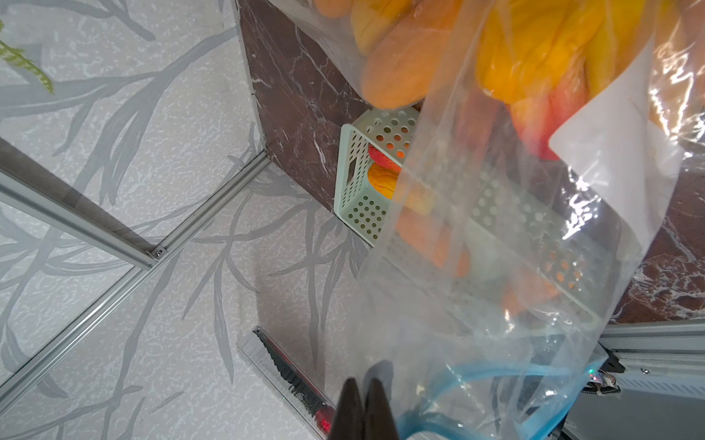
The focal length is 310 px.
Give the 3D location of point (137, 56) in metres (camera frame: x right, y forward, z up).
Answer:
(-0.316, 0.461, 0.226)

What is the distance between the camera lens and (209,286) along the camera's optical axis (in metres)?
0.813

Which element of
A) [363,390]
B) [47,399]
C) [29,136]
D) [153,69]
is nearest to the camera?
[363,390]

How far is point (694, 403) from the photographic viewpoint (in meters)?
0.417

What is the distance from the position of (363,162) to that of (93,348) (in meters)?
0.749

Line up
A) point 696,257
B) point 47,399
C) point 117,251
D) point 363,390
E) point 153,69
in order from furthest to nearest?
1. point 47,399
2. point 117,251
3. point 153,69
4. point 696,257
5. point 363,390

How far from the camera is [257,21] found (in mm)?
476

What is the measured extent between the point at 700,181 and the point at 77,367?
1.068 m

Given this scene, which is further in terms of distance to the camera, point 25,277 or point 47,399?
point 47,399

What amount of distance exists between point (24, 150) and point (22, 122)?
4.1cm

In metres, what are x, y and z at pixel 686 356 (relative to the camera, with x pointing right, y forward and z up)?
(0.407, 0.370, -0.154)

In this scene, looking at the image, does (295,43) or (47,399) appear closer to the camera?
(295,43)

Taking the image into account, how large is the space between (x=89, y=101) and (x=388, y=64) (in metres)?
0.441

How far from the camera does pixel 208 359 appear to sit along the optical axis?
762mm

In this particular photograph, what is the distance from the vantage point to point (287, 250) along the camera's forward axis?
869 millimetres

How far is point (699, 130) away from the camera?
8.46 inches

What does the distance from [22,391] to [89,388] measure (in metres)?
0.122

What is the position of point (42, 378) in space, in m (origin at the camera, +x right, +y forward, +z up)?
(-0.678, 0.705, -0.323)

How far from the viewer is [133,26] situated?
16.97 inches

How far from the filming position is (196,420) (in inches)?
28.37

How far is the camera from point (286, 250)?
869 millimetres

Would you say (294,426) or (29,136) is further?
(294,426)

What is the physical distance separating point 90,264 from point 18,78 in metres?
0.396
